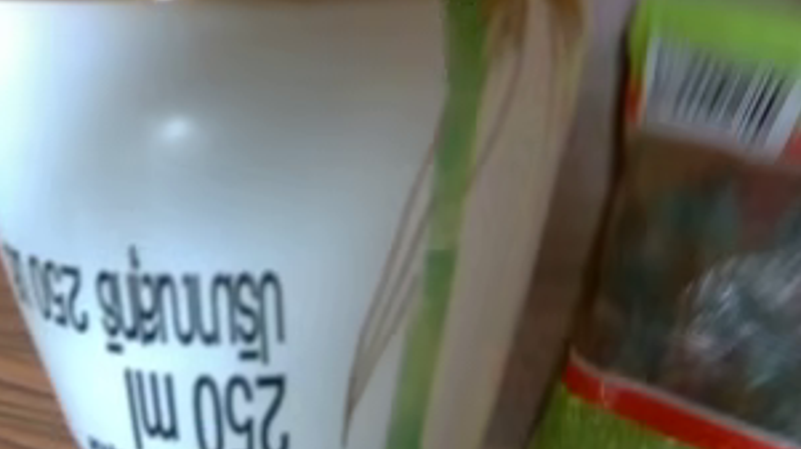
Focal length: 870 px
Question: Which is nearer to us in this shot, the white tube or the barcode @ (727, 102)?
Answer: Between the white tube and the barcode @ (727, 102), the one closer to the camera is the white tube.

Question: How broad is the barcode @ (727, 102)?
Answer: To fit around the barcode @ (727, 102), the fingers should spread 0.021 metres.

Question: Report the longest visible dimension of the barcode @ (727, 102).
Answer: In the real world, the longest dimension of the barcode @ (727, 102) is about 0.038 metres.

